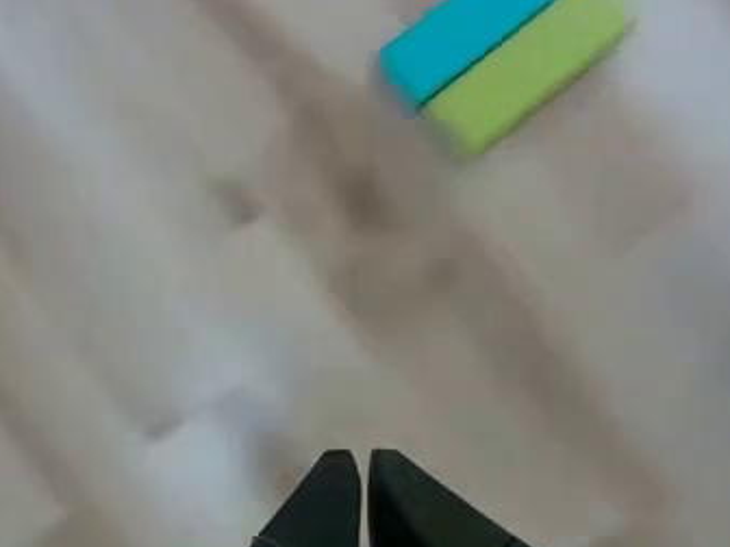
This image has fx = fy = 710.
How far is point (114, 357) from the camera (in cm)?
27.0
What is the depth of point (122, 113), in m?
0.27
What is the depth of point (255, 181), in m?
0.27
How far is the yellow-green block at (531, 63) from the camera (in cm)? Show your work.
Physical size ≈ 2.5 cm
Opposite edges: (511, 38), (555, 92)
Apparent size = √((555 − 511)² + (92 − 38)²) = 70 px
Depth = focal length × physical size ÷ apparent size = 710 × 2.5 ÷ 70 = 25.4 cm
